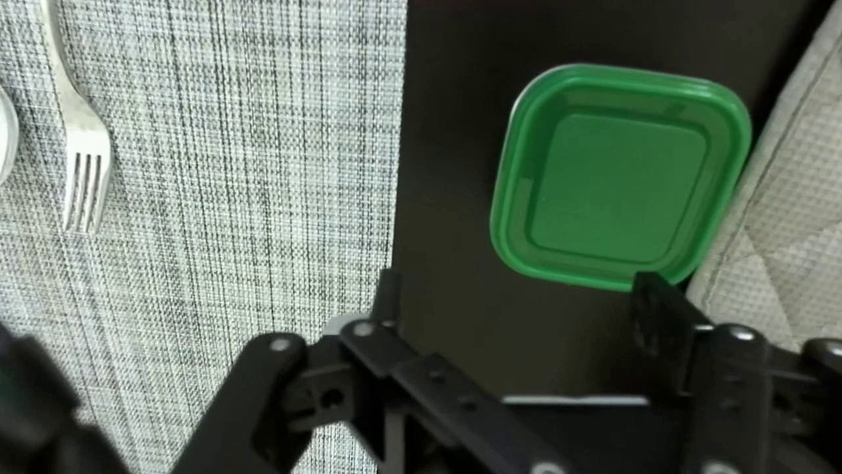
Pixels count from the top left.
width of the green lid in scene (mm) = 95
